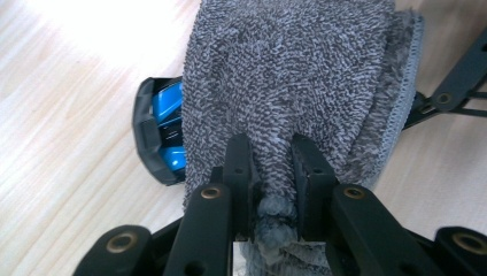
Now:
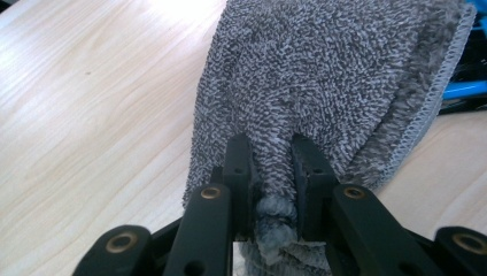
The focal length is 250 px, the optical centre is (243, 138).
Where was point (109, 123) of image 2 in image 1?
out of view
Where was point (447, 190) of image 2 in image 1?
hidden
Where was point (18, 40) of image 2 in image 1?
out of view
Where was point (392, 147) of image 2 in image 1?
moved
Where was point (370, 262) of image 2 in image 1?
on the gripper
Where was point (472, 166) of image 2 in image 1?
hidden
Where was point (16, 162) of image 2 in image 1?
out of view
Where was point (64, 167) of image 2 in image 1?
out of view
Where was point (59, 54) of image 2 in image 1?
out of view
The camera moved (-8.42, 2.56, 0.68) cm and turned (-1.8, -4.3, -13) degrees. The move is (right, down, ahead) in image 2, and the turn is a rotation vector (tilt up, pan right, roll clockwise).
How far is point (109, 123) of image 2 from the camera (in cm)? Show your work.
In image 1: out of view, so can't triangulate
Depth by eye ≈ 18.5 cm
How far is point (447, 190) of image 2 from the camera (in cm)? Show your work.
In image 1: hidden, so can't triangulate
Depth by eye ≈ 13.8 cm
